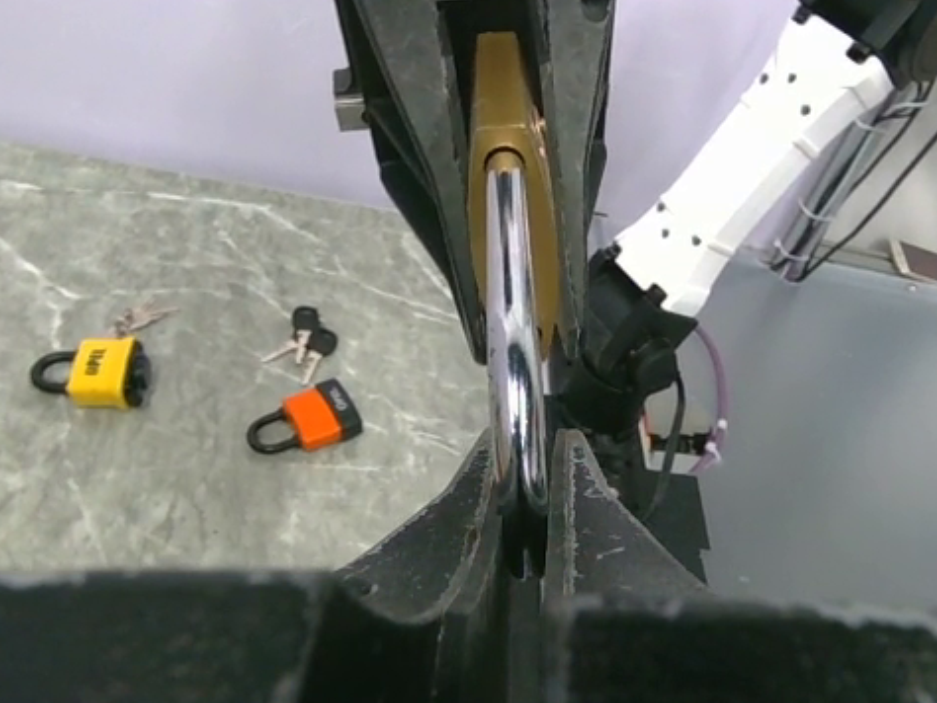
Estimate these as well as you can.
The small brass padlock at x=111, y=370 less wide than 10 cm? True or false?
True.

Which one is more in the foreground, the thin key at x=323, y=344 or the small brass padlock at x=111, y=370?
The small brass padlock.

